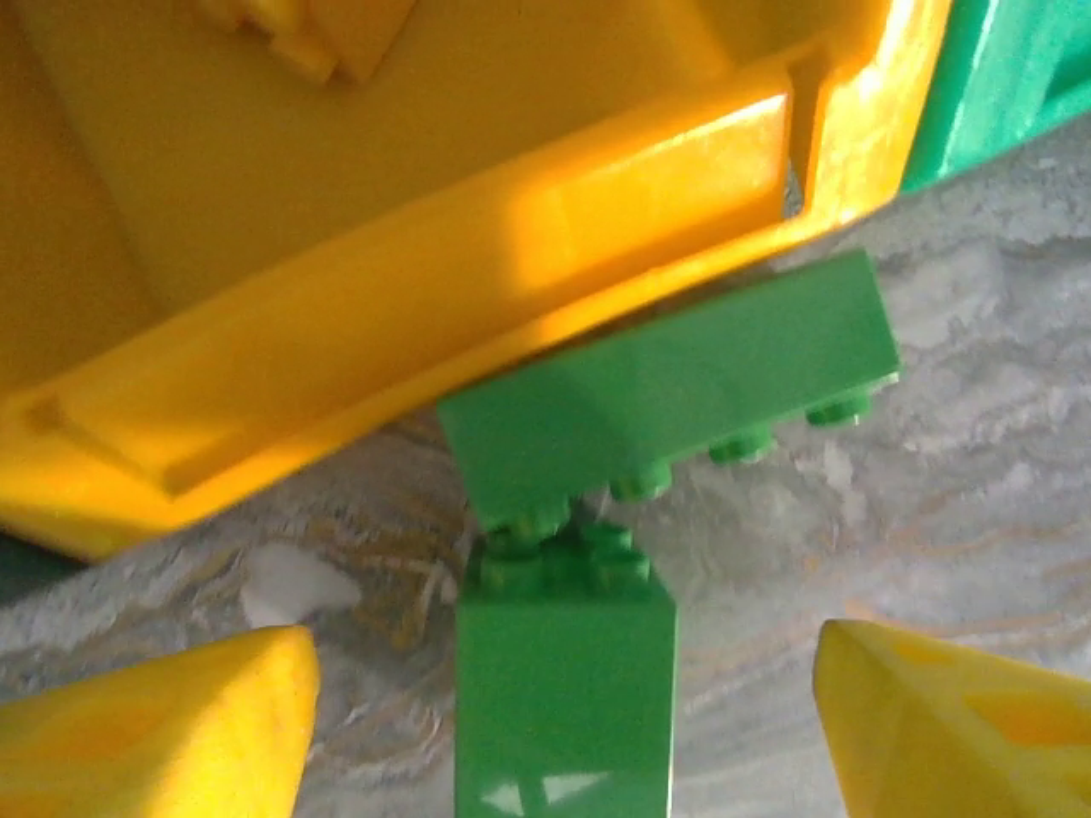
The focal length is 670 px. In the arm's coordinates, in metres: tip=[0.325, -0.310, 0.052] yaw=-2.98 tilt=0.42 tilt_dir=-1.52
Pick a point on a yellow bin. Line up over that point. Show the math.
Yellow bin: at (512, 256)
Spot straight below the gripper: (562, 656)
Error right in the image ~ -0.007 m
Error up in the image ~ 0.053 m
Image right, in the arm's axes = (cos(yaw), sin(yaw)) = (cos(-2.98), sin(-2.98)) = (-0.987, -0.161)
Image up, in the arm's axes = (-sin(yaw), cos(yaw)) = (0.161, -0.987)
Move = error right * image right + error up * image up = -0.007 * (-0.987, -0.161) + 0.053 * (0.161, -0.987) = (0.015, -0.051) m
Target = tip + move = (0.325, -0.310) + (0.015, -0.051) = (0.340, -0.361) m
Length of the move = sqrt(0.015**2 + (-0.051)**2) = 0.053 m
Lined up to begin with (within 0.02 m)? 0.053 >= 0.02, so no
